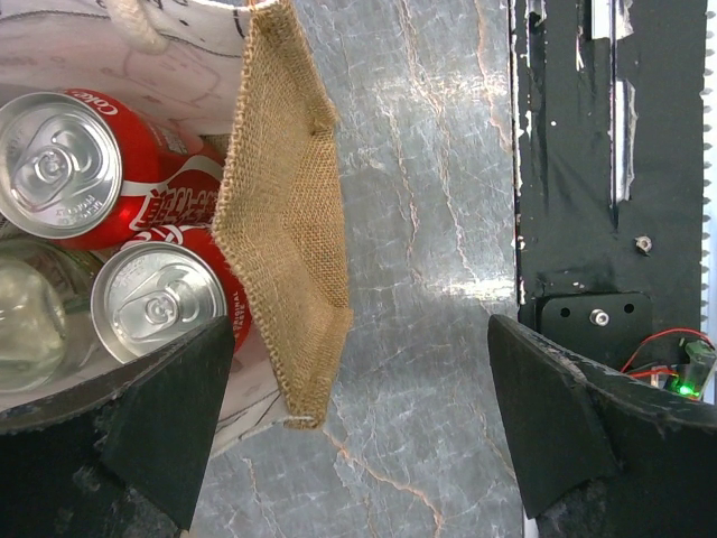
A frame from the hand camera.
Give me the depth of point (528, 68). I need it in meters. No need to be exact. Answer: About 0.26 meters
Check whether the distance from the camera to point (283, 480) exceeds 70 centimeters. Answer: Nope
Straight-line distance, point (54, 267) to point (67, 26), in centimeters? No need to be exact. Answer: About 9 centimeters
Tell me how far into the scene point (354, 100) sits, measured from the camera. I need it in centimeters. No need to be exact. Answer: About 27 centimeters
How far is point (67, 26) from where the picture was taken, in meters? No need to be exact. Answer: About 0.15 meters
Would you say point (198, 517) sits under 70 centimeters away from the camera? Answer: Yep
